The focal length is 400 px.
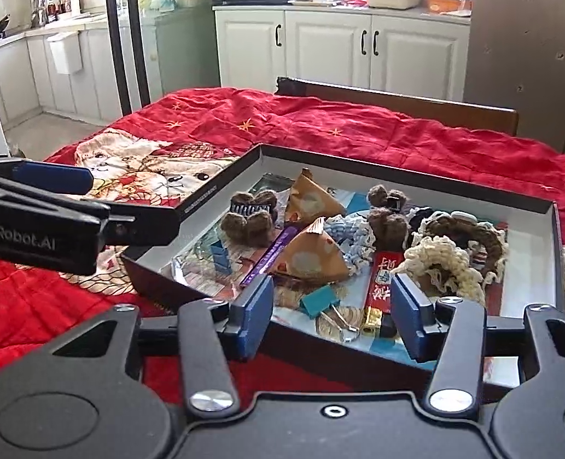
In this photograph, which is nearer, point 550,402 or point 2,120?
point 550,402

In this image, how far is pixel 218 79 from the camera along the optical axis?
2.310 m

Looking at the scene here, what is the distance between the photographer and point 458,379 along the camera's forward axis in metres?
0.062

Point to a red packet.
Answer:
(383, 282)

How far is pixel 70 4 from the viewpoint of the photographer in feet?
9.550

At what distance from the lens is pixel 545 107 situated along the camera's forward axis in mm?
1084

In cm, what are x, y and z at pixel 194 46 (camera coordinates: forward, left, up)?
(208.8, 51.4, 100.6)

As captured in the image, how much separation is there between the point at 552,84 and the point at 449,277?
3.796 ft

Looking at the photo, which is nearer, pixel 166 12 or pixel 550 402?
pixel 550 402

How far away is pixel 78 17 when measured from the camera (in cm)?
274.1

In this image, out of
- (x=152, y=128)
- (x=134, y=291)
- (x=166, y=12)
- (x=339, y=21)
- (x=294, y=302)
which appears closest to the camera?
(x=294, y=302)

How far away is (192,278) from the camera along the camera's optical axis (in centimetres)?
32.7

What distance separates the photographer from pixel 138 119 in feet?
2.067

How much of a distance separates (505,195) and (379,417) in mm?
345

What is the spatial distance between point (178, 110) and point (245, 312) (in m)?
0.619

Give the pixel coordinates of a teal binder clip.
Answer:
[320, 301]

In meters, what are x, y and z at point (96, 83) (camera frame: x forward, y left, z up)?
(2.513, 1.330, 0.966)

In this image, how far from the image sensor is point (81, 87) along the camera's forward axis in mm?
2650

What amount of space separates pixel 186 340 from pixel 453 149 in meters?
0.491
